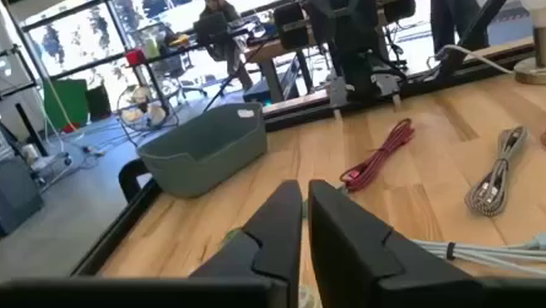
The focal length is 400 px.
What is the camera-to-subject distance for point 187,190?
2.005ft

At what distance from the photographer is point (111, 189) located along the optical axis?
331.6 cm

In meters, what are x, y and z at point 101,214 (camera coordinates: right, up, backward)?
(-1.253, -0.436, -2.905)

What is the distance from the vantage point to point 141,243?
21.20 inches

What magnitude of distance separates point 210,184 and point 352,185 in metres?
0.233

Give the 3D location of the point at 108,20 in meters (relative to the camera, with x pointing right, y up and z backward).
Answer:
(-1.916, 1.560, -4.512)

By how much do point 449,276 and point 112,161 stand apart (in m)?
4.338

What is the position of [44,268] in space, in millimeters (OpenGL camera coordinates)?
(-1393, -695, -2435)

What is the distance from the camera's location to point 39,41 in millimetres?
4579

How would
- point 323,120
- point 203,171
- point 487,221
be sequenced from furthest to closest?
point 323,120 > point 203,171 > point 487,221

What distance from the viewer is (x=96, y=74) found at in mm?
4682

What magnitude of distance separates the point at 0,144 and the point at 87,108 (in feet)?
4.203

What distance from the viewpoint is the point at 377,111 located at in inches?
27.95

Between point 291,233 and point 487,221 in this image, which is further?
point 487,221

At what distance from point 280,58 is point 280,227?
7.235ft

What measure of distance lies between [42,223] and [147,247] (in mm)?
3076

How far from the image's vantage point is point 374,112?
706mm

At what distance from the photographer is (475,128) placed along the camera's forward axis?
1.763ft

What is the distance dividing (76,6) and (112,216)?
9.630ft

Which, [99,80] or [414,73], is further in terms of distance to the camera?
[99,80]

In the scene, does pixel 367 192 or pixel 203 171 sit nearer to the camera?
pixel 367 192

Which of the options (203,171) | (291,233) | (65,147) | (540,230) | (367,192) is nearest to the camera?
(291,233)

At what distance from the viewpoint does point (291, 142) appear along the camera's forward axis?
702 millimetres
